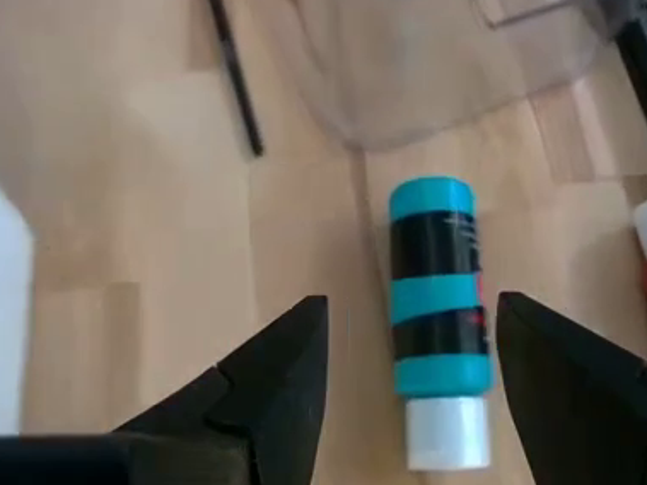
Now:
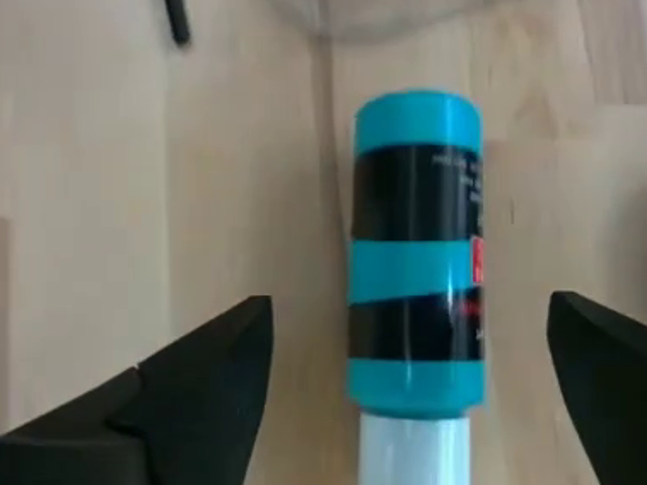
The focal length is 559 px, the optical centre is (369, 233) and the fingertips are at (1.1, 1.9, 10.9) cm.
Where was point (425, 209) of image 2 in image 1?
[441, 253]
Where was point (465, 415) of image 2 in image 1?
[479, 394]
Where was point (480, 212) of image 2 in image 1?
[479, 257]
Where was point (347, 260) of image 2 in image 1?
[387, 297]
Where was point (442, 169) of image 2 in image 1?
[451, 227]
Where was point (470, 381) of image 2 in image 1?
[480, 368]
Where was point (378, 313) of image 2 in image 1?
[413, 325]
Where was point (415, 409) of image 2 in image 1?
[443, 391]
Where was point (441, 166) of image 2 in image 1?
[449, 225]
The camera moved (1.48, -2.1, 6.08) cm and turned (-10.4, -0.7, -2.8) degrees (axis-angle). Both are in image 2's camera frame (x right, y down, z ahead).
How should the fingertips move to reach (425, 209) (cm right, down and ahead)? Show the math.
In image 1: (441, 253)
Lens distortion: small
Corrected for the turn = (441, 253) rotated by (10.4, 0.7, 2.8) degrees = (450, 155)
Parallax in y = 155 - 209 = -54 px
Pixels from centre = 155 - 233 = -78 px
Depth = (focal length * move down - pixels from centre * move ahead) / parallax = (559 * (-2.1) - (-78) * 6.08) / (-54) = (-1173.9 - (-474.24)) / (-54) = -699.66 / (-54) = 13.0 cm
Right of the camera = (x - centre x) * depth / focal length = (425 - 369) * 13.0 / 559 = 1.3 cm
Down from the camera = (y - centre y) * depth / focal length = (209 - 233) * 13.0 / 559 = -0.6 cm
From the fingertips = (right, down, depth) - fingertips = (1.3, -0.6, 13.0) - (1.1, 1.9, 10.9) = (0.2, -2.5, 2.1) cm
Between the fingers? no
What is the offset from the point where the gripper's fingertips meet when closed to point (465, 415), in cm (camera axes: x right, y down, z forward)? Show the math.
In image 1: (479, 394)
Lens distortion: small
Corrected for the turn = (479, 394) rotated by (10.4, 0.7, 2.8) degrees = (477, 294)
Parallax in y = 294 - 415 = -121 px
Pixels from centre = 294 - 233 = 61 px
Depth = (focal length * move down - pixels from centre * move ahead) / parallax = (559 * (-2.1) - 61 * 6.08) / (-121) = (-1173.9 - 370.88) / (-121) = -1544.78 / (-121) = 12.8 cm
Right of the camera = (x - centre x) * depth / focal length = (465 - 369) * 12.8 / 559 = 2.2 cm
Down from the camera = (y - centre y) * depth / focal length = (415 - 233) * 12.8 / 559 = 4.2 cm
From the fingertips = (right, down, depth) - fingertips = (2.2, 4.2, 12.8) - (1.1, 1.9, 10.9) = (1.1, 2.3, 1.9) cm
Between the fingers? no
